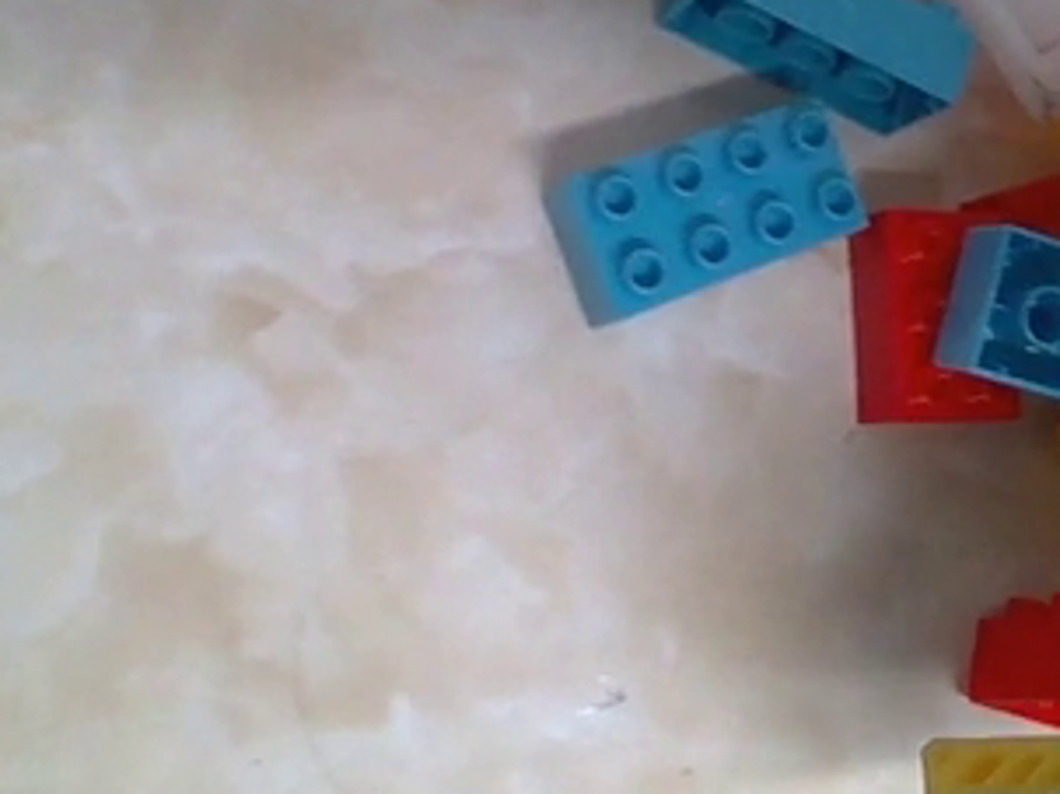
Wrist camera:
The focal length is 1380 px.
After a 90-degree clockwise rotation of the image, is the blue lego @ <1047, 320> positioned above or below the blue brick @ <659, 225>?
Below
Counting pixel columns from the left edge, does the blue brick @ <659, 225> sit in a lower-numbered column than the blue lego @ <1047, 320>?
Yes
